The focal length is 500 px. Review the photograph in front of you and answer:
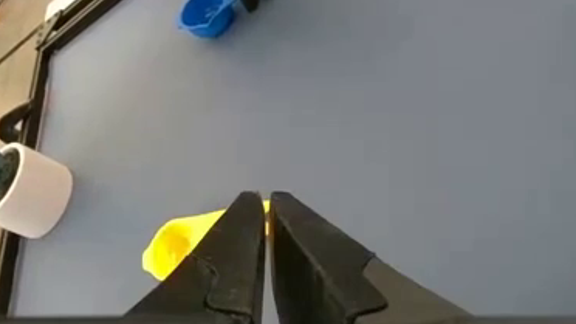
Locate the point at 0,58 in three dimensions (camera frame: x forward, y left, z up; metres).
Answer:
(3.637, 2.264, 0.812)

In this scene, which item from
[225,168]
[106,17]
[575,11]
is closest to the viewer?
[575,11]

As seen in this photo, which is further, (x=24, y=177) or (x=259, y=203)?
(x=24, y=177)

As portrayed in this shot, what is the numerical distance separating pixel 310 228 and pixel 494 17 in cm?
35.8

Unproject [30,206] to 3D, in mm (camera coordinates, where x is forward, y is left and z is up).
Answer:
(555, 301, -54)

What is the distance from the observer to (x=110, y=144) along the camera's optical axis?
0.60m

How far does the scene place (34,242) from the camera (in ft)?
1.95

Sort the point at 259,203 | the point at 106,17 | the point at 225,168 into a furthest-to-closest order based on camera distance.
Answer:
the point at 106,17
the point at 225,168
the point at 259,203

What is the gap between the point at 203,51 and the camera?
57.7 centimetres

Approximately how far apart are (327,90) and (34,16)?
3.92 meters

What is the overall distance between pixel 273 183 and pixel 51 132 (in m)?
0.43

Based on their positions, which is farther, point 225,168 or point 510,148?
point 225,168

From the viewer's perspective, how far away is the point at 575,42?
350 millimetres

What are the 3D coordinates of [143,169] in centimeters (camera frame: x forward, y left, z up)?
(54.1, 16.1, -0.9)

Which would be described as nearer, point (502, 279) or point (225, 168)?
point (502, 279)

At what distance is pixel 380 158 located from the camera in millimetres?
388

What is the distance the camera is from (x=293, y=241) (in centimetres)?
8.3

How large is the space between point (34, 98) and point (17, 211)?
0.881ft

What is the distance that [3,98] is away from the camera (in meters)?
3.27

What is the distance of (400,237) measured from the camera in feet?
1.16

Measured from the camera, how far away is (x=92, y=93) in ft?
2.23

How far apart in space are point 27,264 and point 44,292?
0.07 m

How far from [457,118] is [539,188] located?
0.243 feet
